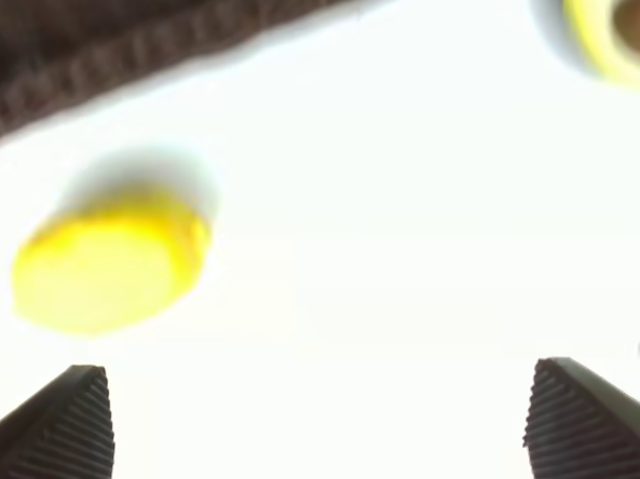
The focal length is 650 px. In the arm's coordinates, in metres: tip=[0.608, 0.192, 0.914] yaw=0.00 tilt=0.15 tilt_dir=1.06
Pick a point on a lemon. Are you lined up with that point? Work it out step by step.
Lemon: at (116, 262)
Going straight down, the gripper lands at: (274, 172)
Error right in the picture ~ -0.065 m
Error up in the picture ~ -0.021 m
Picture right, in the arm's axes = (cos(yaw), sin(yaw)) = (cos(0.00), sin(0.00)) = (1.000, 0.000)
Picture up, in the arm's axes = (-sin(yaw), cos(yaw)) = (0.000, 1.000)
Move = error right * picture right + error up * picture up = -0.065 * (1.000, 0.000) + (-0.021) * (0.000, 1.000) = (-0.065, -0.021) m
Target = tip + move = (0.608, 0.192) + (-0.065, -0.021) = (0.543, 0.171) m
Length of the move = sqrt((-0.065)**2 + (-0.021)**2) = 0.068 m
Lined up (within 0.02 m)? 0.068 >= 0.02, so no
